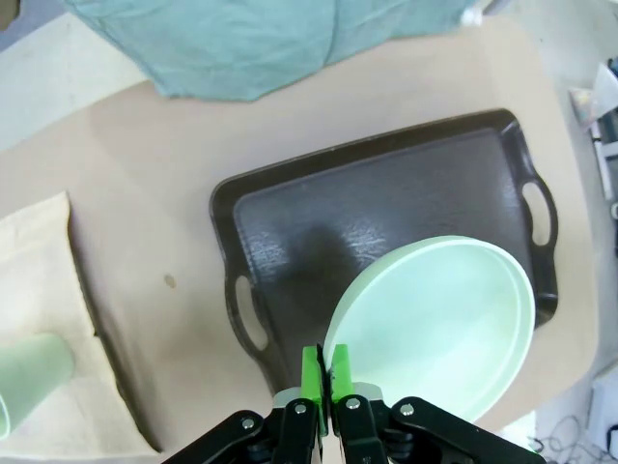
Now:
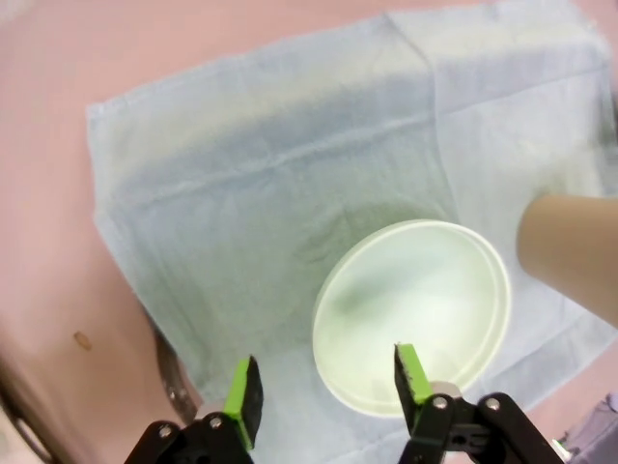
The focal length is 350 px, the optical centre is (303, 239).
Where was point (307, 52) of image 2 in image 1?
[296, 129]
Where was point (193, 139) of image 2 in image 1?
[237, 170]
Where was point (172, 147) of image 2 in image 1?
[226, 173]
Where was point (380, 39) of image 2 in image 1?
[336, 120]
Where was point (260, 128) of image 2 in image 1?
[270, 166]
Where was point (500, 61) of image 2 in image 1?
[413, 127]
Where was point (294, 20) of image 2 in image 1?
[289, 112]
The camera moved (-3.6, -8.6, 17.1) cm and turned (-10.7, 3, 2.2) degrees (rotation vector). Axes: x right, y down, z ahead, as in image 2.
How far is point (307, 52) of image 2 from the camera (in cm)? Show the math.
Match in image 1: (296, 129)
Lens distortion: too large to triangulate
Estimated depth ≈ 18.5 cm
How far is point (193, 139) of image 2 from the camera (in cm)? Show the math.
Match in image 1: (237, 170)
Lens distortion: too large to triangulate
Estimated depth ≈ 17.7 cm
